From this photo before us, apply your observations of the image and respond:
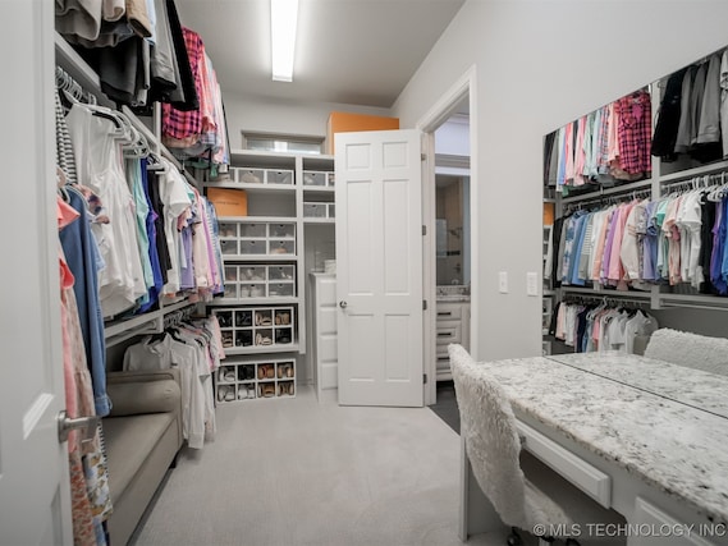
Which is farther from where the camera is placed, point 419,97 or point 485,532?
point 419,97

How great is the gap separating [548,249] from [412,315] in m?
1.41

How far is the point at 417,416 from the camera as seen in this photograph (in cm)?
267

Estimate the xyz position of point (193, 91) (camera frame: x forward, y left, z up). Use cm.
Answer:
(170, 86, 92)

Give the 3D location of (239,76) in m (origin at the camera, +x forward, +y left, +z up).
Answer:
(2.91, 1.07, 1.70)

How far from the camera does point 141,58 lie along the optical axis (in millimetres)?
1266

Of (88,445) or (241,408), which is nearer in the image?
(88,445)

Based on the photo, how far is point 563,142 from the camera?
1505 millimetres

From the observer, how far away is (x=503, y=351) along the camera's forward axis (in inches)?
75.8

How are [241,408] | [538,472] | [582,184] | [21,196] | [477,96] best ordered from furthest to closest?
[241,408], [477,96], [582,184], [538,472], [21,196]

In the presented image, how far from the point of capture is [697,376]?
3.45 ft

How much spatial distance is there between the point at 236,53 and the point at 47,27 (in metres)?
2.36

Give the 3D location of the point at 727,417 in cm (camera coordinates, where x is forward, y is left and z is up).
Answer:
(82, -86, -34)

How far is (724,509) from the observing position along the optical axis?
0.53 metres

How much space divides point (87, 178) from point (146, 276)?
0.40 meters

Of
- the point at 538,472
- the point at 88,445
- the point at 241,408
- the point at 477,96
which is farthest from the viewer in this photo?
the point at 241,408

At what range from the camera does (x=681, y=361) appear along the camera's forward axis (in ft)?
3.70

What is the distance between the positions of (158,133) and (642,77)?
214cm

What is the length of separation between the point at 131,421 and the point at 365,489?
1.21 metres

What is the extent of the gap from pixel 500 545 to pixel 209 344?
2.03m

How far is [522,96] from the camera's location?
5.71 feet

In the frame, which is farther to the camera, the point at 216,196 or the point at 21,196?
the point at 216,196

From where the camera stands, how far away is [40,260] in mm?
574
